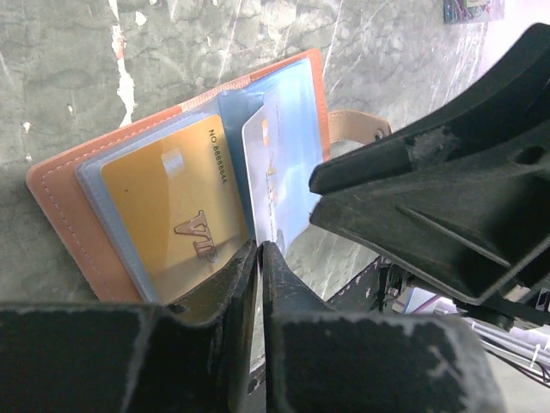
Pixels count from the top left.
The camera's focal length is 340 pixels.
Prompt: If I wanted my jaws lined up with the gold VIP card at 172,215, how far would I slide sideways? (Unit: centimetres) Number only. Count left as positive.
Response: 4.2

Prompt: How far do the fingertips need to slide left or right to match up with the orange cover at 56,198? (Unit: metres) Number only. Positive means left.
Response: 0.069

